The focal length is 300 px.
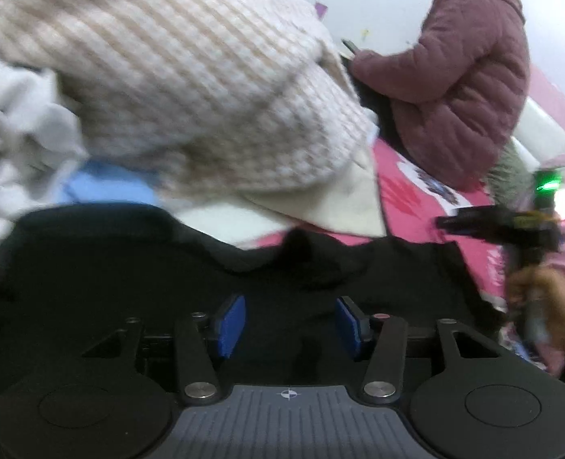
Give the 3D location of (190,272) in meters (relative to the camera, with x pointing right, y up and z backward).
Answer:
(-0.054, -0.025, -0.172)

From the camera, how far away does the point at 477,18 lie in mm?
405

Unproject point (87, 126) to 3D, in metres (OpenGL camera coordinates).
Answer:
(-0.126, 0.066, -0.158)

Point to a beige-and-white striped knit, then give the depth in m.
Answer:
(176,86), 0.150 m

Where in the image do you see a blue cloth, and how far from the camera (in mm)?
(107,188), 165 mm

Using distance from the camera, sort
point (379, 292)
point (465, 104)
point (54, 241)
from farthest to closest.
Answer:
1. point (465, 104)
2. point (379, 292)
3. point (54, 241)

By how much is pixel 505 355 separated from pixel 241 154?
0.672 feet

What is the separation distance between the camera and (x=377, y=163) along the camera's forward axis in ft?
1.61

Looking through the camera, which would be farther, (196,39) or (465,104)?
(465,104)

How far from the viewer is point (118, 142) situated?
0.18 m

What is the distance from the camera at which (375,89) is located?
0.62 meters

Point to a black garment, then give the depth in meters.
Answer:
(119, 273), 0.146 meters

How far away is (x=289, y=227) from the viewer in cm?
25.8

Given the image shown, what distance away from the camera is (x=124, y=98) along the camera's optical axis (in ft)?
0.49

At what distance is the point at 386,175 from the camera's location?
467mm

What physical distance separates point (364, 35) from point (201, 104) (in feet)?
5.12

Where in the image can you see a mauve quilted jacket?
(459,86)

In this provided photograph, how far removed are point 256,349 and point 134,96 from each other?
16.0 cm

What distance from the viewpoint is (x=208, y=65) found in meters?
0.15

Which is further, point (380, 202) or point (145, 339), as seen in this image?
point (380, 202)

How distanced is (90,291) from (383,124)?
671 mm
